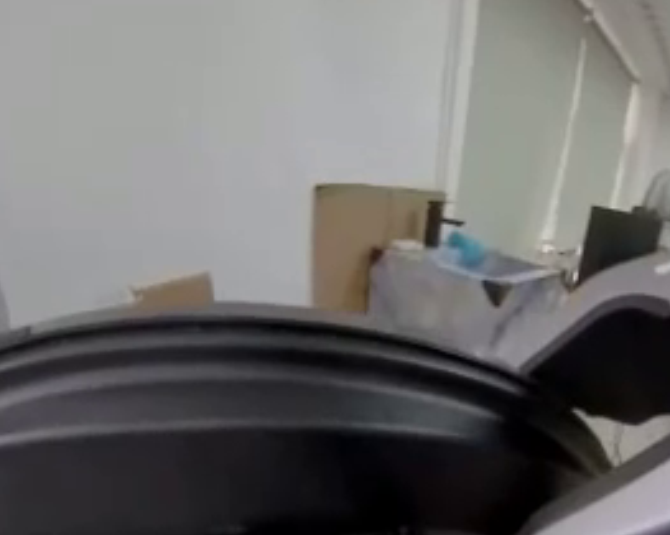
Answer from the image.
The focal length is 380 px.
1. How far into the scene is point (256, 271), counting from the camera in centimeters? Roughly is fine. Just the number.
108
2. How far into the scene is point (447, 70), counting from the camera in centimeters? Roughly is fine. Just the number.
136
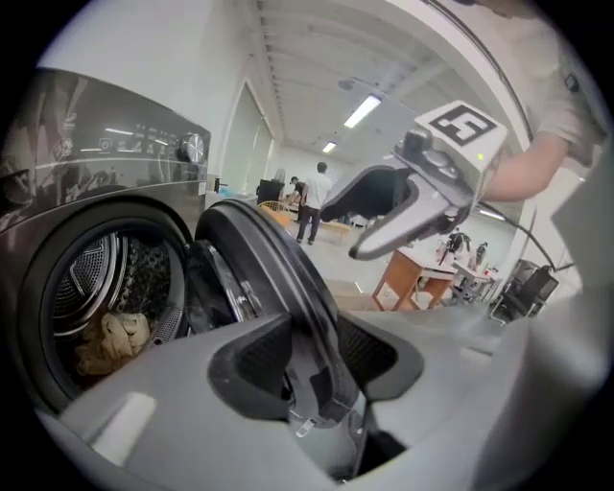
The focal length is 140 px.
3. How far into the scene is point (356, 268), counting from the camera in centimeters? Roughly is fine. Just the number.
219
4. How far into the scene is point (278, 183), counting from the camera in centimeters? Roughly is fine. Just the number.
239
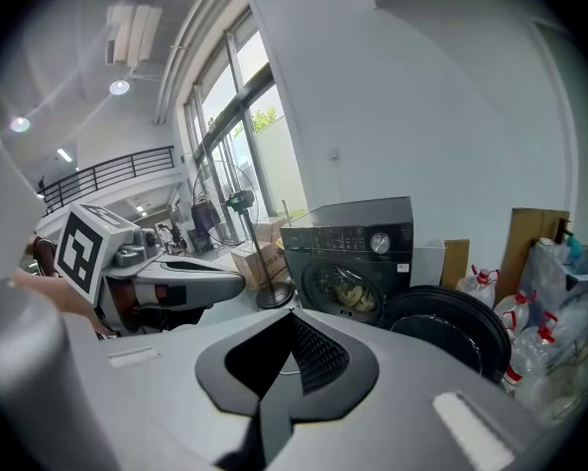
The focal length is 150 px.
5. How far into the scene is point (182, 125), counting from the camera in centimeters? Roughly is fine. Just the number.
275
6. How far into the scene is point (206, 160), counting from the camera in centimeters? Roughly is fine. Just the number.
288
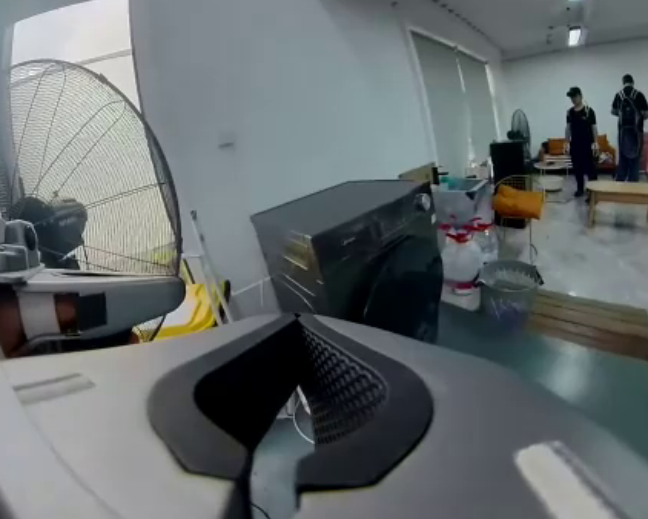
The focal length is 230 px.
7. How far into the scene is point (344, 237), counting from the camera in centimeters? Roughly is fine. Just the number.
62
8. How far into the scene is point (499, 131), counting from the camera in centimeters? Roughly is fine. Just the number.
356
